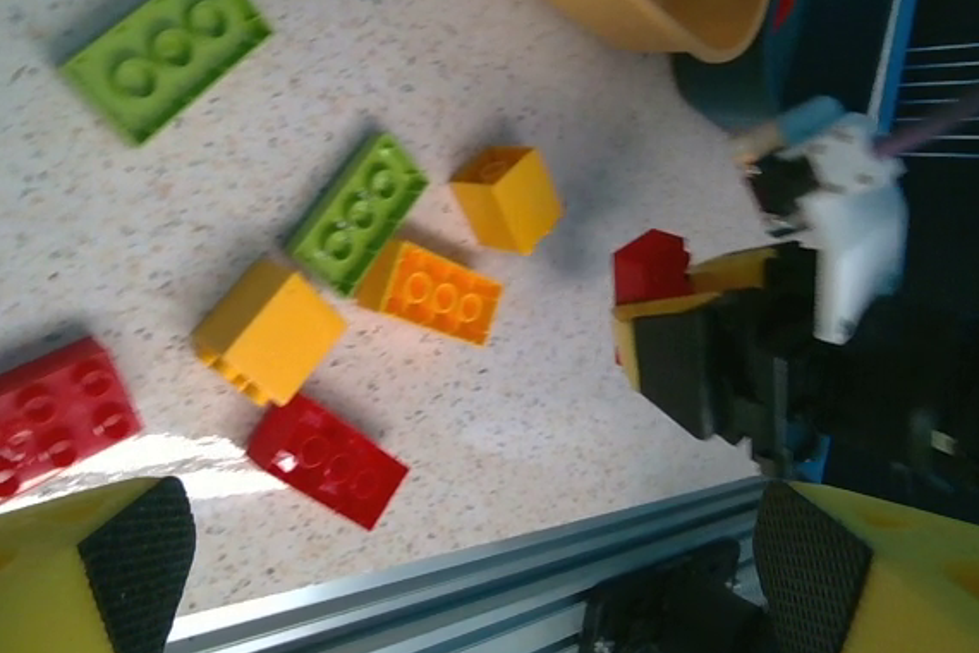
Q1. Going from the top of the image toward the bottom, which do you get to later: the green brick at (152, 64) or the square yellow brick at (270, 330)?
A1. the square yellow brick

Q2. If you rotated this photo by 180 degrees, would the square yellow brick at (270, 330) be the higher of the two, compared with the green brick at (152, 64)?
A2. yes

